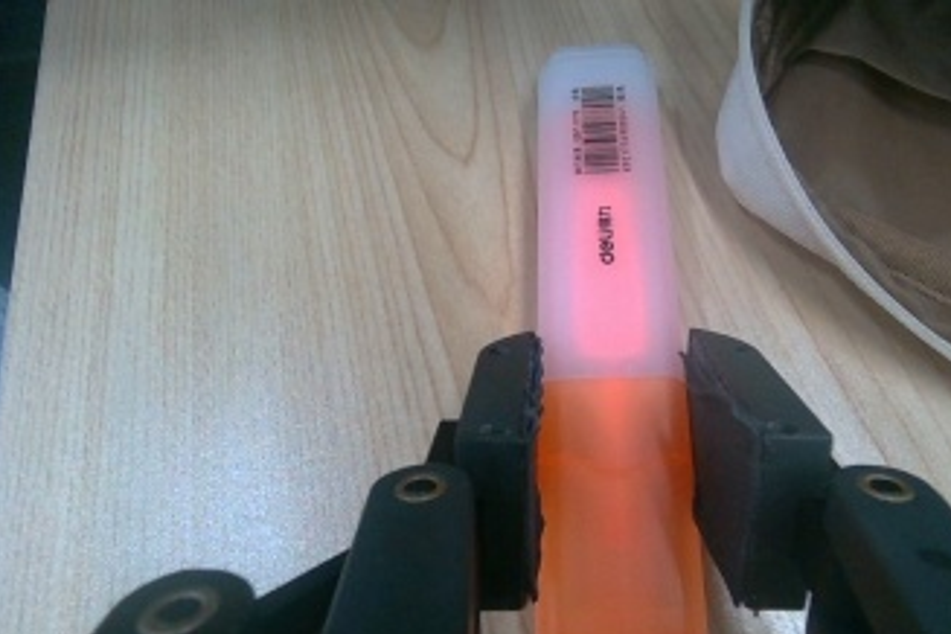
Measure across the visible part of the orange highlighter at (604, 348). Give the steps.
Real size ≈ 1.9 cm
Edges: (545, 348), (679, 348)
Size in the image = 679 − 545 = 134 px
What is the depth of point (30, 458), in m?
0.114
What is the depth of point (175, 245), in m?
0.134
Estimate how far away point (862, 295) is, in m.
0.122
